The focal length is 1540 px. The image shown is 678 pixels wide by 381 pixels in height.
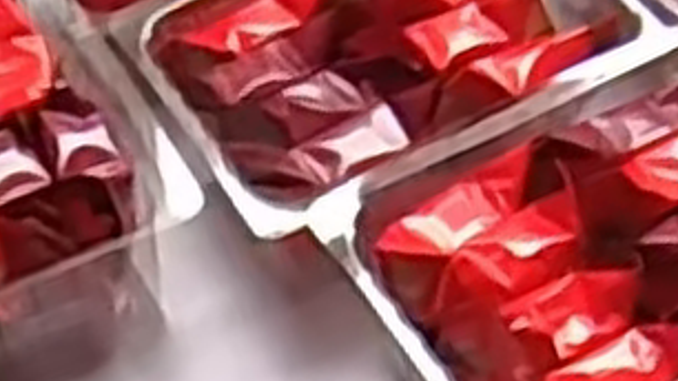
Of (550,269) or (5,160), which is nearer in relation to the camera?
(550,269)

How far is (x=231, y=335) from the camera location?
1.309 feet

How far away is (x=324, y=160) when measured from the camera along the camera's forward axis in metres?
0.376

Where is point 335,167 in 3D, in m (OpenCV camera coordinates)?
(-0.001, -0.006, 0.374)

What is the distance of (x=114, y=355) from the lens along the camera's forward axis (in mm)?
394

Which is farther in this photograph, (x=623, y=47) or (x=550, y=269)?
(x=623, y=47)

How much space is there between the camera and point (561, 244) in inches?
13.66

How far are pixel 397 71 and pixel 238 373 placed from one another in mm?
86

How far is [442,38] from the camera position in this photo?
0.397 meters

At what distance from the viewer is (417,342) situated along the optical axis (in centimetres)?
33.1

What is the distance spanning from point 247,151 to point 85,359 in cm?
6.6

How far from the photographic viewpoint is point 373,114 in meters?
0.380

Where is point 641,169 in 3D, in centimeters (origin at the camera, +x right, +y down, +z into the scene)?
(7.1, -0.5, 35.9)

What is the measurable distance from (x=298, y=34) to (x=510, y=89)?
5.9 centimetres

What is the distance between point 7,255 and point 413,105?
10.3cm

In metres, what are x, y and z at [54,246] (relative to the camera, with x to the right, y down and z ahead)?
(-0.068, 0.014, 0.379)

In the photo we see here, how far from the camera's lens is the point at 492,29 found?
1.297ft

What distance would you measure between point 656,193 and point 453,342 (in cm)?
6.1

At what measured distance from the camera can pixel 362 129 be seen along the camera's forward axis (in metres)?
0.380

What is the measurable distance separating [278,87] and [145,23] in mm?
44
